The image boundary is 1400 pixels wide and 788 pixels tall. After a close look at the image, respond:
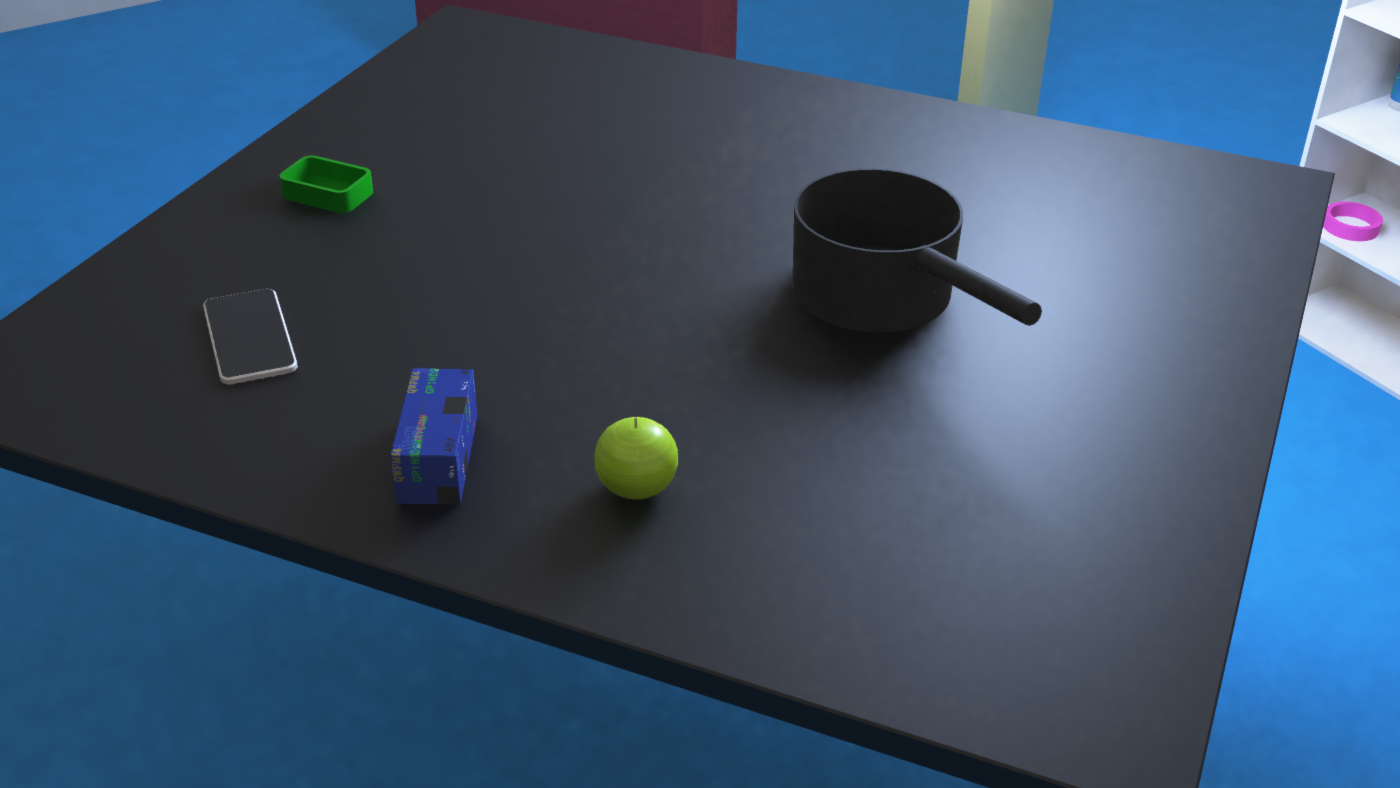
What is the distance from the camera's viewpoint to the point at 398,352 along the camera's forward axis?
157.3 centimetres

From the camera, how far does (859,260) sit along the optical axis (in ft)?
5.13

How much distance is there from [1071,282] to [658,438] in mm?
558

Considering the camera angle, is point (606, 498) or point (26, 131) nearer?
point (606, 498)

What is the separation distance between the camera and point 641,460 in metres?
1.35

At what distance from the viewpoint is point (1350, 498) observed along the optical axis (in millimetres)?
2475

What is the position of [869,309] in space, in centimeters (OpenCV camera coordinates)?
(16.8, -8.4, 159.6)

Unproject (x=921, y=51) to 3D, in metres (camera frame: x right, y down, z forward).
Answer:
(0.521, -0.806, 3.786)

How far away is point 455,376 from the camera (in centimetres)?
144.9

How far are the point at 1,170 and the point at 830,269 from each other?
2.30 meters

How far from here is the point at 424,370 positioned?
1456mm

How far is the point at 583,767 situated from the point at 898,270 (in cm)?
82.2

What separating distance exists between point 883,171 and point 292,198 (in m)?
0.66

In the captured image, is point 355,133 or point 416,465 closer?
point 416,465

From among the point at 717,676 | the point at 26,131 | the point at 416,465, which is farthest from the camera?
the point at 26,131

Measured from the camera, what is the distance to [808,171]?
1.88 metres

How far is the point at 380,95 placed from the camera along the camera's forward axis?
6.661ft

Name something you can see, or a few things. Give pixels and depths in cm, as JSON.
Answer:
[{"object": "pot", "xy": [885, 276], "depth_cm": 157.1}, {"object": "tray", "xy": [326, 184], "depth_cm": 183.7}]
